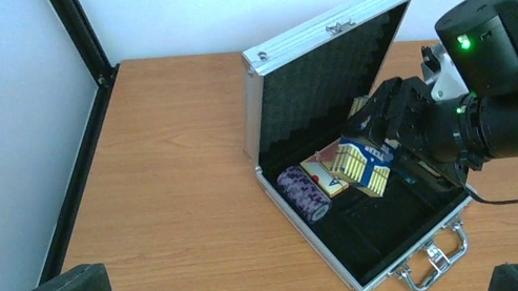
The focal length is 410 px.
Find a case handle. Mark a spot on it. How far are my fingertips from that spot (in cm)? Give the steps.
Where the fingertips would meet: at (299, 288), depth ≈ 9.5 cm
Case handle: at (441, 262), depth ≈ 48.8 cm
Ahead = object depth - fingertip depth = 48.8 - 9.5 = 39.3 cm
Right of the fingertips ≈ 17.2 cm
Down from the fingertips ≈ 11.0 cm
Straight-line distance = √(ahead² + right² + down²) = √(39.3² + 17.2² + 11.0²) = 44.3 cm
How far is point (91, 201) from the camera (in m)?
0.561
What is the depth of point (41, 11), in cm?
59.3
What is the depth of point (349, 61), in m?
0.505
